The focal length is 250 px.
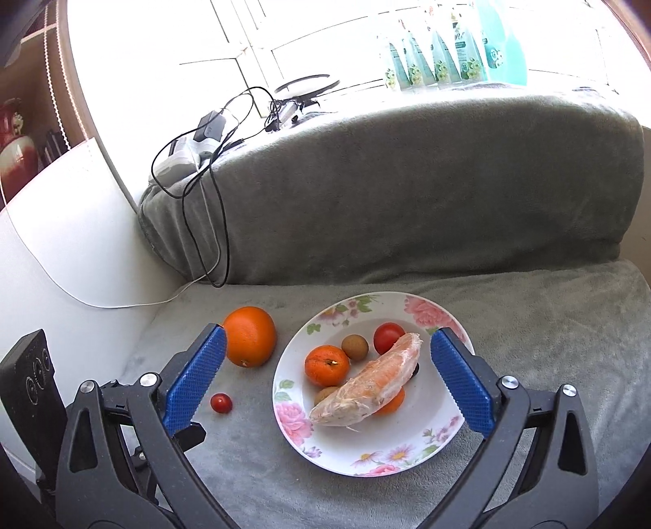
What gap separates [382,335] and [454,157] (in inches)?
7.07

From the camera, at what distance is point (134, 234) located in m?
0.399

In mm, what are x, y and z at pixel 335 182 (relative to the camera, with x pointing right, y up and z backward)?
(9, 79, -256)

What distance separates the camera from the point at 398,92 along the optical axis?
0.475m

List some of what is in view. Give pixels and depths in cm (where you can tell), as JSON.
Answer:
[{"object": "peeled citrus segment", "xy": [372, 383], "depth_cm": 15.1}, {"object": "red tomato", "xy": [389, 337], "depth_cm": 21.2}, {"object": "mandarin", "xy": [326, 365], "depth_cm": 20.3}, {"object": "grey blanket", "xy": [570, 366]}, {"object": "plate", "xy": [411, 456], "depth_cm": 12.7}]

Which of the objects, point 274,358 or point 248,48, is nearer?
point 274,358

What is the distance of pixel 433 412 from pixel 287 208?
26.2 cm

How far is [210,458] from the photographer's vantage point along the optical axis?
18.0 centimetres

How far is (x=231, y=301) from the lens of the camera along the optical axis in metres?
0.375

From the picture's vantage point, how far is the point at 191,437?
11.5 centimetres

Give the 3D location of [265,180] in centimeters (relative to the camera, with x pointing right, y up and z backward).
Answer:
(-7.2, 8.9, -27.6)

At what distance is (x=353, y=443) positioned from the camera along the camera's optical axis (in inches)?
6.22

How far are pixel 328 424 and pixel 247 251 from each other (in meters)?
0.282

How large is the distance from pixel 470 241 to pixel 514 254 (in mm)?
62

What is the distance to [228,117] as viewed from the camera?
15.73 inches

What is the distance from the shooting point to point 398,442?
0.481ft

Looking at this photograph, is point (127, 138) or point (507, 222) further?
point (127, 138)
